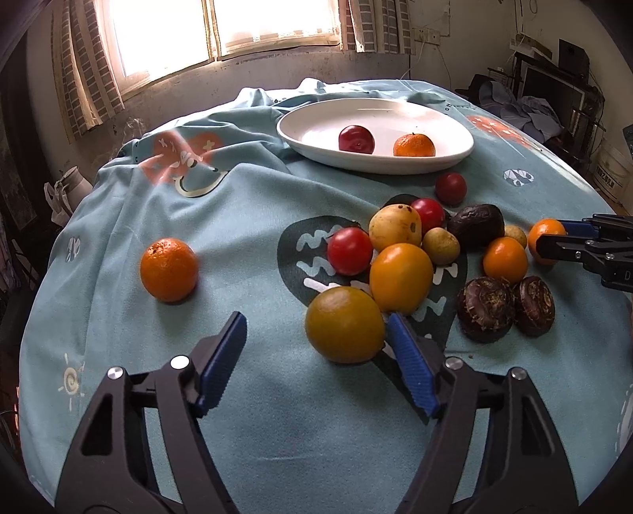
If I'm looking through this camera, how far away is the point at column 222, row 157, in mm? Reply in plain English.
Relative to the camera, the point at column 222, row 157 sits at a depth of 276 mm.
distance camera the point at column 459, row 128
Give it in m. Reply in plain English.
From the lens, the point at column 459, row 128 is about 0.265 m away.
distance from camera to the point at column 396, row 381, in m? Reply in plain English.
The range from the camera to the point at column 396, row 381 is 0.110 m.
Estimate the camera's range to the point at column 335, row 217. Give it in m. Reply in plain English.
From the viewpoint of this photo, the point at column 335, row 217 is 0.189 m away.
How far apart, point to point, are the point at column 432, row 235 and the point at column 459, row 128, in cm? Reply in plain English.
The real-world distance between the point at column 432, row 235 and the point at column 459, row 128 is approximately 23.1 cm.
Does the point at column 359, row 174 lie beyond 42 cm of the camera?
No.
